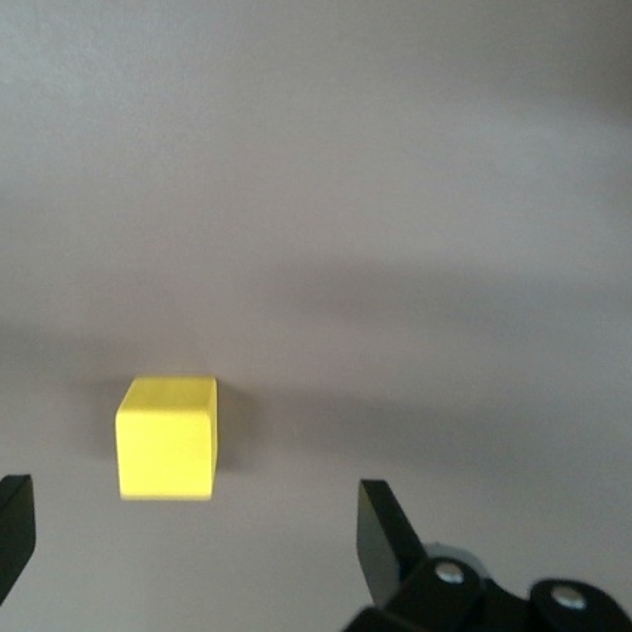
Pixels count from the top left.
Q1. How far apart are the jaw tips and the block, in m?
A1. 0.124

